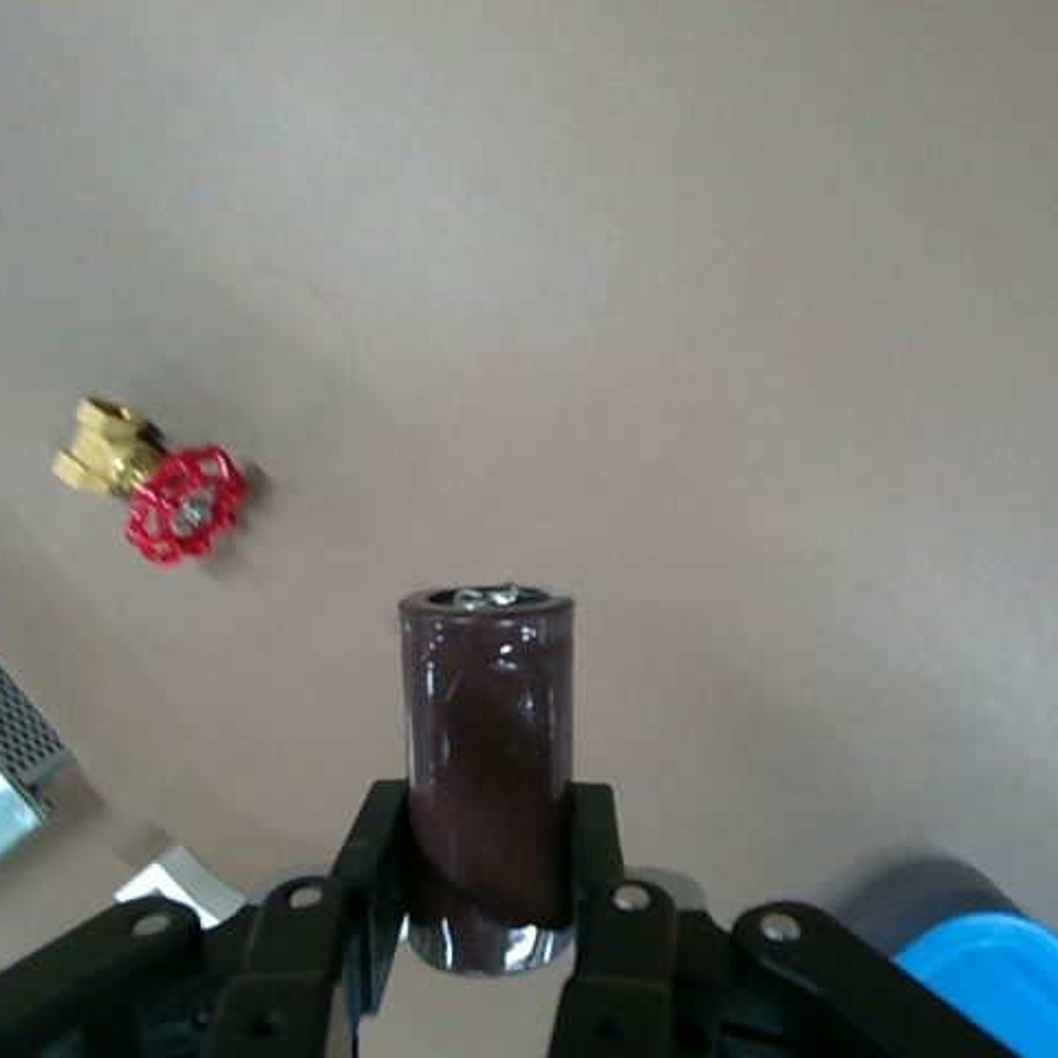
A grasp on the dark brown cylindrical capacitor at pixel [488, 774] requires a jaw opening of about 2.7 centimetres.
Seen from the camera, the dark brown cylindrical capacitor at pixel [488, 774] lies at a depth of 14.0 centimetres.
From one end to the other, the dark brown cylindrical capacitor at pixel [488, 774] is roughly 6.5 centimetres.
